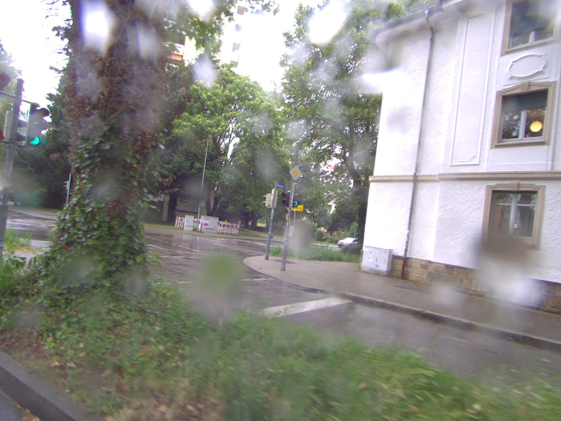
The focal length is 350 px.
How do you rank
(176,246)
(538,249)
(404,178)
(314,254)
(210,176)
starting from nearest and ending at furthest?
(538,249) → (404,178) → (314,254) → (176,246) → (210,176)

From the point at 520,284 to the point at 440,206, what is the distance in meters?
3.37

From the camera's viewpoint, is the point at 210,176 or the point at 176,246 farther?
the point at 210,176

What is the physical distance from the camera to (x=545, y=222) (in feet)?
33.3

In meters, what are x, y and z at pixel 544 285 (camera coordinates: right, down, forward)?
(7.53, 2.07, 9.90)

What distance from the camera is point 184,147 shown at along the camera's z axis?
32746 mm

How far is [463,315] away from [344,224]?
194 ft

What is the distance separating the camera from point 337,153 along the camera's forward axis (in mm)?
23145

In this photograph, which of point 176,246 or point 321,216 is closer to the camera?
point 176,246

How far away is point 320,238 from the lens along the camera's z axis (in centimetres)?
5341

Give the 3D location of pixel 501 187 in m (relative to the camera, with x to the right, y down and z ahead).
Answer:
(6.98, -0.69, 11.03)

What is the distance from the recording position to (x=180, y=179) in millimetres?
32873

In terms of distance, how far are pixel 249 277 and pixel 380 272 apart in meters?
5.84

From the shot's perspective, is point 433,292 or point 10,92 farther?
point 433,292

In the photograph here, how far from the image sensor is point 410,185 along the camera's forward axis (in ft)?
44.4

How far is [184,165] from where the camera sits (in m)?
31.6

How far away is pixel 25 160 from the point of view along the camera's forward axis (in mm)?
6569

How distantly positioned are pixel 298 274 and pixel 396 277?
3.98 m

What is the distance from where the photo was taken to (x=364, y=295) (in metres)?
9.20

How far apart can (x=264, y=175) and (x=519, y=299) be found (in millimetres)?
26501

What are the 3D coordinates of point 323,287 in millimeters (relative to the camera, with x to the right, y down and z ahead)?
(1246, 2181, 10107)

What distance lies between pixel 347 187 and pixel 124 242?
60.9 ft

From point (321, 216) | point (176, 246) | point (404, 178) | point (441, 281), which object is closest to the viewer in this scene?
point (441, 281)
